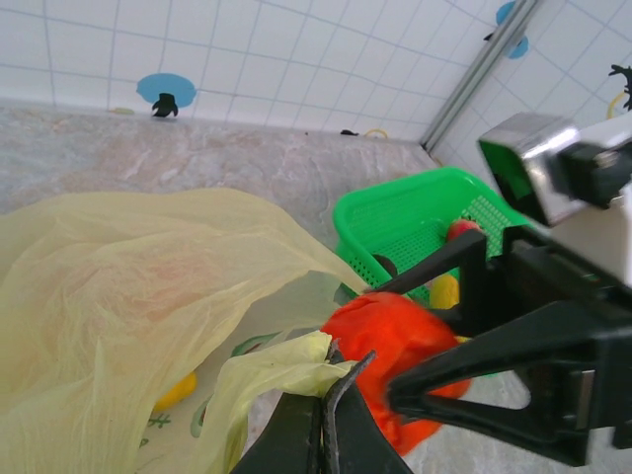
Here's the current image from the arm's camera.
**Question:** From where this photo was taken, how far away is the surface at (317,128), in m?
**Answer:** 0.810 metres.

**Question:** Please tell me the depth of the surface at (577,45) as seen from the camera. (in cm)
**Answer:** 70.4 centimetres.

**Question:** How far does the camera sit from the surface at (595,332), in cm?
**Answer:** 13.1 centimetres.

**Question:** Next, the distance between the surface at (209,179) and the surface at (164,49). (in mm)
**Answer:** 206 millimetres.

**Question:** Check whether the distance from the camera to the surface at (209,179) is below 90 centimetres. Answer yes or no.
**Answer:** Yes.

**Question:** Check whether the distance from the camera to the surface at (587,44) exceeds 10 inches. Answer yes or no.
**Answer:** Yes.

